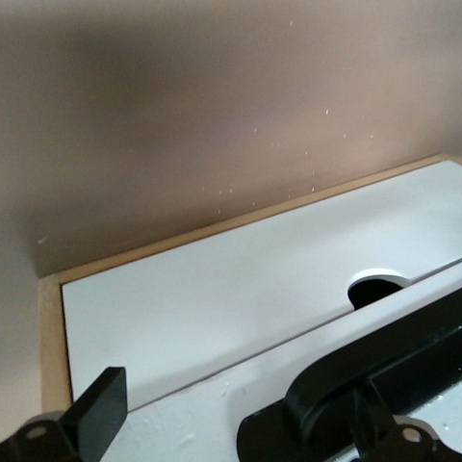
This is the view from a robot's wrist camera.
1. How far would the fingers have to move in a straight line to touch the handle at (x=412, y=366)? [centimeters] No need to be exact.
7 centimeters.
